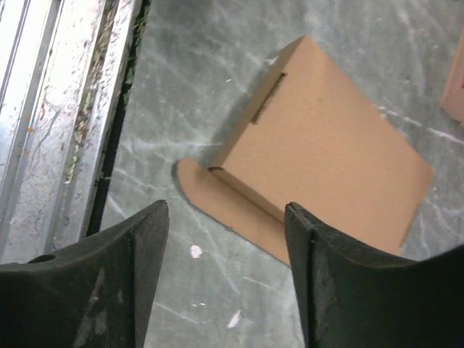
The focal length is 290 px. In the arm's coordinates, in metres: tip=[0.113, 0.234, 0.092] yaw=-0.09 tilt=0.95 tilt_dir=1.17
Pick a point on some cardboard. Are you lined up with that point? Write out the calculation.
Cardboard: pixel (309, 143)
Spot straight below the gripper: (192, 193)
Gap right in the picture ≈ 0.088 m
Gap up in the picture ≈ 0.040 m
Picture right, in the arm's axes = (cos(yaw), sin(yaw)) = (cos(-0.09), sin(-0.09)) = (0.996, -0.090)
Picture up, in the arm's axes = (-sin(yaw), cos(yaw)) = (0.090, 0.996)
Move = gap right × picture right + gap up × picture up = 0.088 × (0.996, -0.090) + 0.040 × (0.090, 0.996) = (0.091, 0.032) m
Target = tip + move = (0.113, 0.234) + (0.091, 0.032) = (0.204, 0.266) m
Distance to move = √(0.091² + 0.032²) = 0.096 m
Lined up (within 0.02 m)? 0.096 ≥ 0.02, so no
